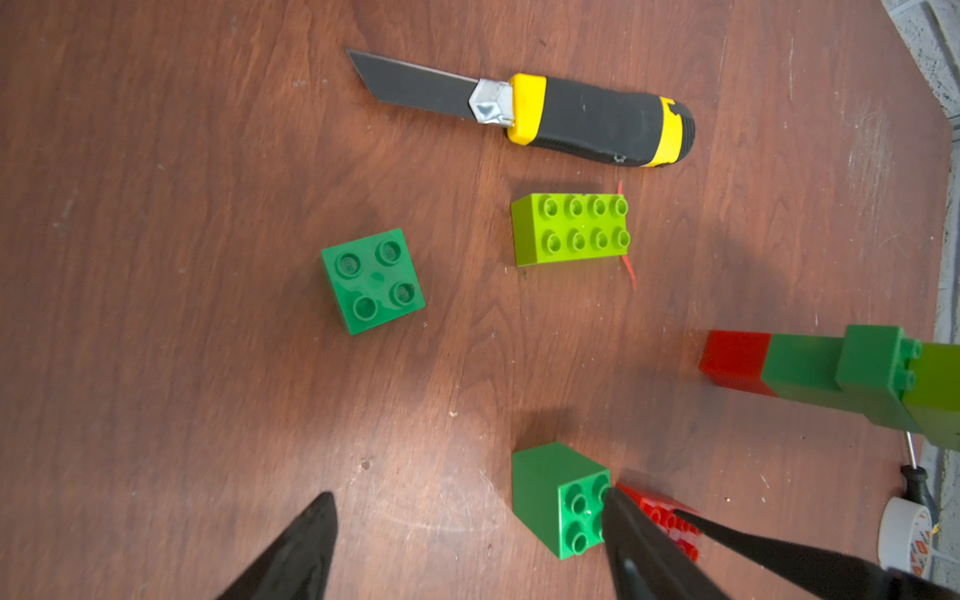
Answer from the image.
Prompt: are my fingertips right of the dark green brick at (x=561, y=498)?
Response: no

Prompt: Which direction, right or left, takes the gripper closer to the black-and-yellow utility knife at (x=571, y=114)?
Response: right

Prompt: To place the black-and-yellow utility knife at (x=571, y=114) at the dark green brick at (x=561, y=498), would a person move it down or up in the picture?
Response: down

